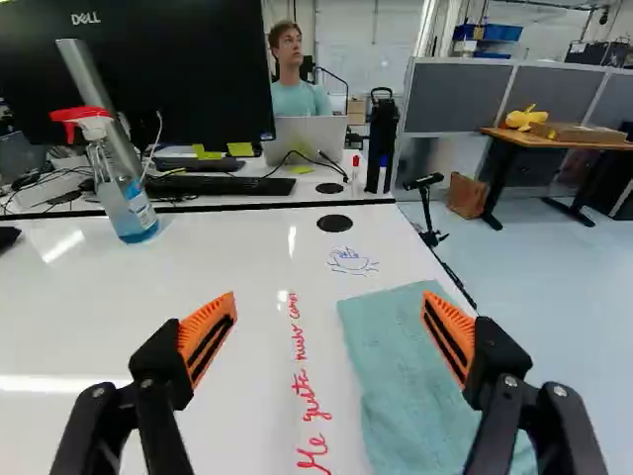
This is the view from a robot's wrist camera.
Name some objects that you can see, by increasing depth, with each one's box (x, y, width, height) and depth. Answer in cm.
teal cloth: [337, 281, 200, 194], 23.4 cm
spray bottle: [50, 106, 108, 137], 47.1 cm
black Dell monitor: [0, 0, 275, 150], 53.5 cm
black keyboard: [144, 174, 152, 24], 71.0 cm
yellow sticky note: [227, 142, 27, 14], 77.1 cm
silver laptop: [262, 116, 86, 50], 88.5 cm
black tripod: [404, 172, 45, 77], 121.4 cm
brown paper bag: [447, 172, 41, 48], 211.4 cm
blue plastic bin: [502, 26, 21, 16], 383.9 cm

